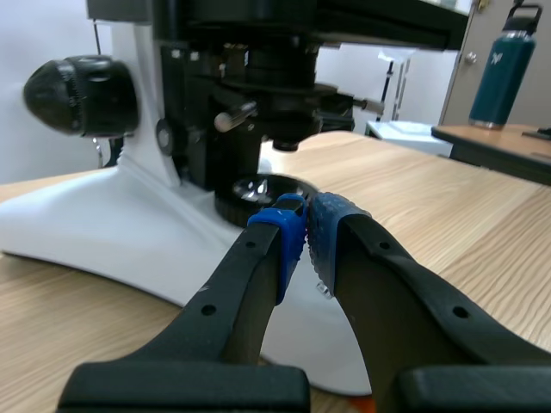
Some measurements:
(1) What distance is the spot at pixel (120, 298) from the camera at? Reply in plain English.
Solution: Roughly 9.2 inches.
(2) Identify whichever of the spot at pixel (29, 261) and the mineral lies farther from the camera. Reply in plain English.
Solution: I don't see any mineral in this image.
